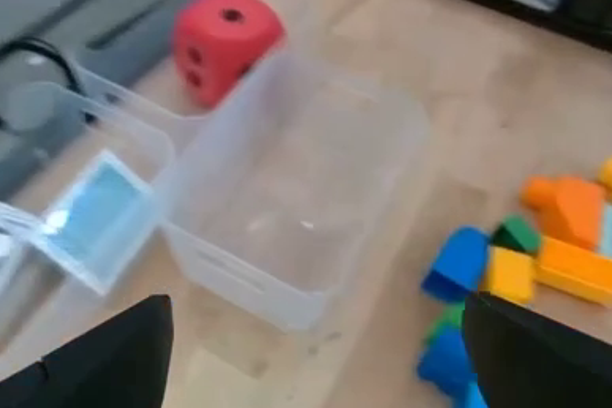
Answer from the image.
| the orange block @ <566, 198> forward separation from the fingertips along the tool axis | 12 inches. |
| remaining TCP advance to the green block @ <517, 236> | 11 inches. |
| the orange block @ <566, 198> horizontal offset from tool tip | 9 inches to the right. |
| gripper tip distance to the red die @ <228, 27> | 15 inches. |
| L/R of the green block @ <517, 236> w.r.t. gripper | Right. |
